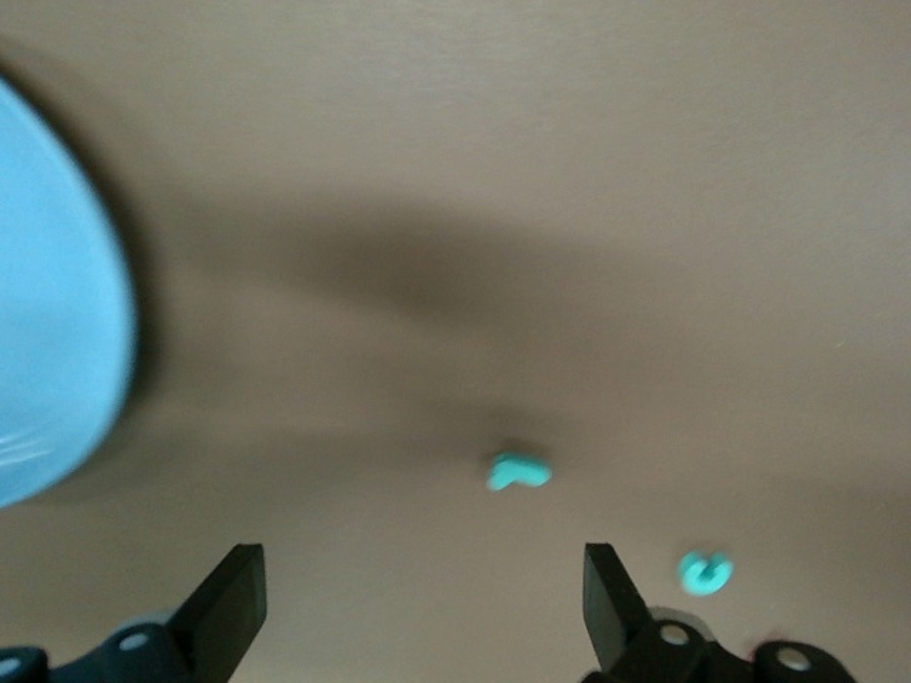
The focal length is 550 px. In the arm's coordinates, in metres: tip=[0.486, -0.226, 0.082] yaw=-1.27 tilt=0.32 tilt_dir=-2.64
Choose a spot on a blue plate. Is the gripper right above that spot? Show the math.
Blue plate: pixel (67, 306)
Spot straight below the gripper: (422, 406)
Gap right in the image ≈ -0.138 m
Gap up in the image ≈ 0.054 m
Image right, in the arm's axes = (cos(yaw), sin(yaw)) = (cos(-1.27), sin(-1.27)) = (0.296, -0.955)
Image up, in the arm's axes = (-sin(yaw), cos(yaw)) = (0.955, 0.296)
Move = gap right × image right + gap up × image up = -0.138 × (0.296, -0.955) + 0.054 × (0.955, 0.296) = (0.011, 0.148) m
Goal = tip + move = (0.486, -0.226) + (0.011, 0.148) = (0.497, -0.078) m
Distance to move = √(0.011² + 0.148²) = 0.148 m
Lined up (within 0.02 m)? 0.148 ≥ 0.02, so no
